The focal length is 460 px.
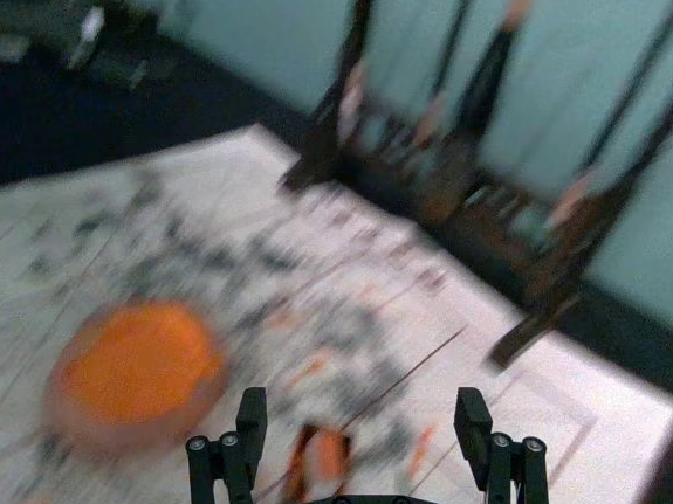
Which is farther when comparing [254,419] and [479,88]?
[479,88]

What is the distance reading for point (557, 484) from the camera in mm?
258

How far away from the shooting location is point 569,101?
1.286ft

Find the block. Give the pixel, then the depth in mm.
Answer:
[325,457], 191 mm

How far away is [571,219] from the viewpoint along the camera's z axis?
0.286 metres

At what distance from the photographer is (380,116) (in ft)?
1.286

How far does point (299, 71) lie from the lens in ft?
2.028

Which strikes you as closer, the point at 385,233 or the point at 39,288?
the point at 39,288

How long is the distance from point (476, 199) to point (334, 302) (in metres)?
0.131

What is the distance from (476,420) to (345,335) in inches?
6.90

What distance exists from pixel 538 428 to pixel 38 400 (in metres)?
0.295

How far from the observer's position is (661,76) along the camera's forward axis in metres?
0.342

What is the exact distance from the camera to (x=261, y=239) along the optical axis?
393 mm

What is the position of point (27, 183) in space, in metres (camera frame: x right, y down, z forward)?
(-0.270, -0.060, 0.402)

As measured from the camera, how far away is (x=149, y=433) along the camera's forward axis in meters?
0.236

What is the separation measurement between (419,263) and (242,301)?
0.149 metres

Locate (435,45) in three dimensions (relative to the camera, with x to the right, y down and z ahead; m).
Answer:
(0.101, -0.210, 0.466)

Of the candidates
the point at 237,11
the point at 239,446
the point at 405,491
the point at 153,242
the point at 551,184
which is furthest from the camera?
the point at 237,11
